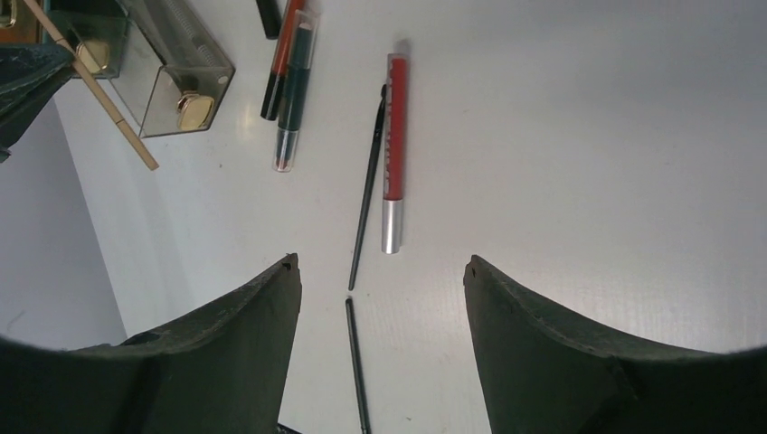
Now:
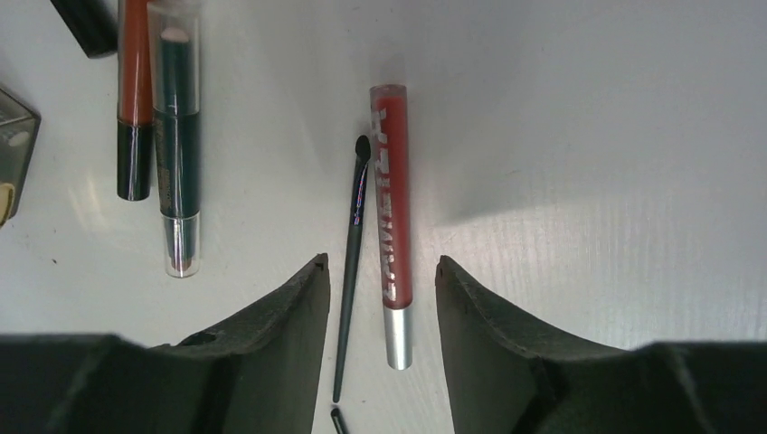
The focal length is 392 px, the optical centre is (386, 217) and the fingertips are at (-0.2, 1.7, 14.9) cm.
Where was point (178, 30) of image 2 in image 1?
[307, 24]
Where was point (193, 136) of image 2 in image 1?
[304, 81]
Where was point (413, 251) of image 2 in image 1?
[405, 163]
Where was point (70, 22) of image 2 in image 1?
[263, 19]
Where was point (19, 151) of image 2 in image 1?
[221, 87]
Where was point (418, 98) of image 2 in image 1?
[415, 62]
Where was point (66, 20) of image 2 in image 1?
[262, 18]
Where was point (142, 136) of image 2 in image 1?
[280, 80]
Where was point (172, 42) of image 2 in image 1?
[303, 29]
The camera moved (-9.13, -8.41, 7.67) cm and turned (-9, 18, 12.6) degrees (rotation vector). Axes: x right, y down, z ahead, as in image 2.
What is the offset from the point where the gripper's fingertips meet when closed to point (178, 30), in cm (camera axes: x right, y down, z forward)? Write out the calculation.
In image 1: (307, 24)
Lens distortion: small
Corrected for the turn = (307, 24) rotated by (9, -18, -12.6) degrees = (87, -54)
Disparity in x = 87 - 178 = -91 px
Pixels from centre = 87 - 386 = -299 px
Depth = (focal length * move right - pixels from centre * move ahead) / disparity = (392 * (-9.13) - (-299) * 7.67) / (-91) = (-3578.96 - (-2293.33)) / (-91) = -1285.63 / (-91) = 14.1 cm
Right of the camera ~ -7.6 cm
Down from the camera ~ -6.9 cm
From the fingertips = (right, down, depth) - fingertips = (-7.6, -6.9, 14.1) - (-0.2, 1.7, 14.9) = (-7.4, -8.6, -0.8) cm
Between the fingers? no
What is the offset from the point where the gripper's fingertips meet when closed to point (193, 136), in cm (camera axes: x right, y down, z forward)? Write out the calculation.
In image 1: (304, 81)
Lens distortion: small
Corrected for the turn = (304, 81) rotated by (9, -18, -12.6) degrees = (106, 23)
Disparity in y = 23 - 136 = -113 px
Pixels from centre = 23 - 217 = -194 px
Depth = (focal length * move down - pixels from centre * move ahead) / disparity = (392 * (-8.41) - (-194) * 7.67) / (-113) = (-3296.72 - (-1487.98)) / (-113) = -1808.74 / (-113) = 16.0 cm
Right of the camera = (x - centre x) * depth / focal length = (193 - 386) * 16.0 / 392 = -7.9 cm
Down from the camera = (y - centre y) * depth / focal length = (136 - 217) * 16.0 / 392 = -3.3 cm
From the fingertips = (right, down, depth) - fingertips = (-7.9, -3.3, 16.0) - (-0.2, 1.7, 14.9) = (-7.7, -5.0, 1.1) cm
Between the fingers? no
